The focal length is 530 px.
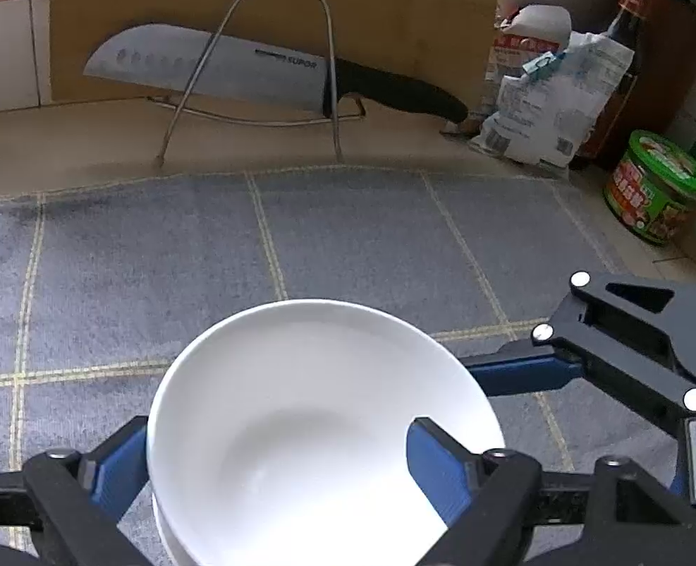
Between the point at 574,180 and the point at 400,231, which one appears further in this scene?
the point at 574,180

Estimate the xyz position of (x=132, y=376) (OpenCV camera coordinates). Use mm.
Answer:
(-110, 48, 254)

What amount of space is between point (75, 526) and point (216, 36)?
32.3 centimetres

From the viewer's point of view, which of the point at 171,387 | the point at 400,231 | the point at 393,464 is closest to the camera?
the point at 171,387

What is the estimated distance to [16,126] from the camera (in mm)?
364

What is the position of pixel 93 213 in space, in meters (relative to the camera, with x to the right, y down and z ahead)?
(-0.167, -0.048, 0.319)

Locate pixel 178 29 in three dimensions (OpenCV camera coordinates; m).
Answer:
(-0.108, -0.170, 0.308)

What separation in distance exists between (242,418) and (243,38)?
0.899 feet

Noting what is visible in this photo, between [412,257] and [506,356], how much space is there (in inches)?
7.68

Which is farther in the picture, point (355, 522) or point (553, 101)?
point (553, 101)

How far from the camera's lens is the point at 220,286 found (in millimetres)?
307

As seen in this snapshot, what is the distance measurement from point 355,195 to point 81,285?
0.683 ft

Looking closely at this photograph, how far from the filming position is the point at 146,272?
11.76 inches

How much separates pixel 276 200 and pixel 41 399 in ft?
0.688

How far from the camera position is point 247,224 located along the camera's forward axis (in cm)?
34.7

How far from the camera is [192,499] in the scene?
0.455ft

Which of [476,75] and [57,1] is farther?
[476,75]

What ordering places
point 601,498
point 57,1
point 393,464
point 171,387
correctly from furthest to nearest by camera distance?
1. point 57,1
2. point 393,464
3. point 171,387
4. point 601,498

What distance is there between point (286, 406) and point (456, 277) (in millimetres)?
216

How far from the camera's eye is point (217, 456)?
0.155 m

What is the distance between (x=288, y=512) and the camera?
15.9 cm

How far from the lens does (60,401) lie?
0.761ft

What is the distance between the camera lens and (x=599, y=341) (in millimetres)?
159
